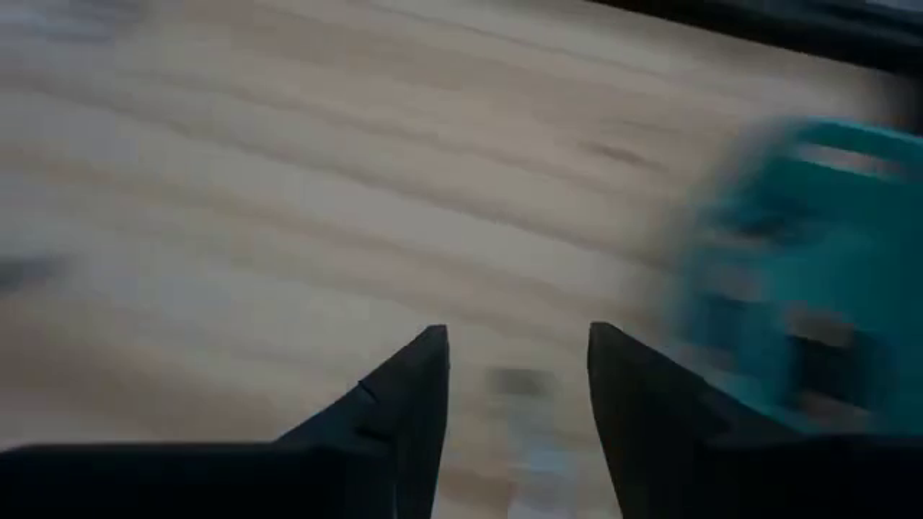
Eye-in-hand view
does the teal tray near (793, 317) fall within 0.3 m of gripper tips
yes
Please estimate how far the blurred battery near (521, 382) lies ahead of the gripper tips along its pointing axis.
~0.087 m
For a straight-on approach to the blurred battery near (521, 382), what lateral and vertical repositioning does the gripper need first?
right 0.015 m, down 0.073 m
